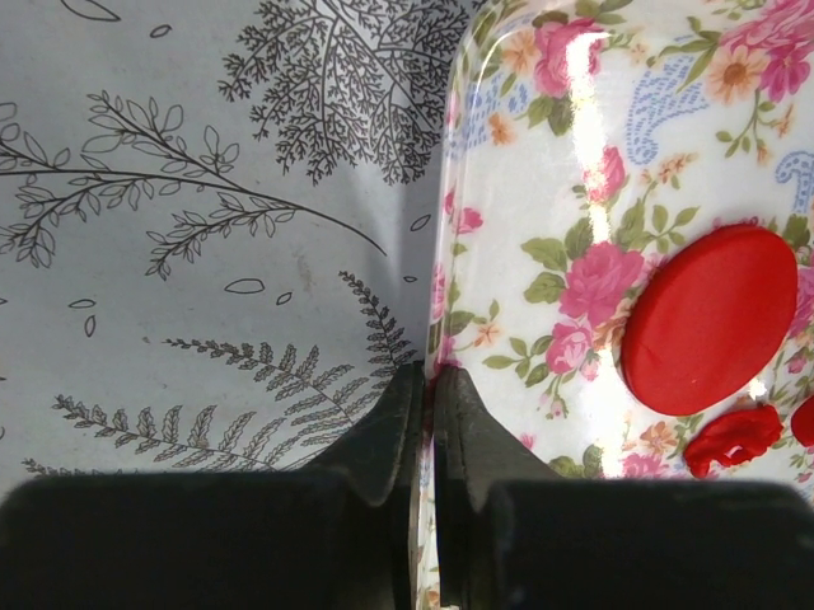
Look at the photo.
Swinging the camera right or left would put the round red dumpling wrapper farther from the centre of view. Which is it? left
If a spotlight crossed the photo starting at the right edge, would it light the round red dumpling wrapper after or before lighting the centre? before
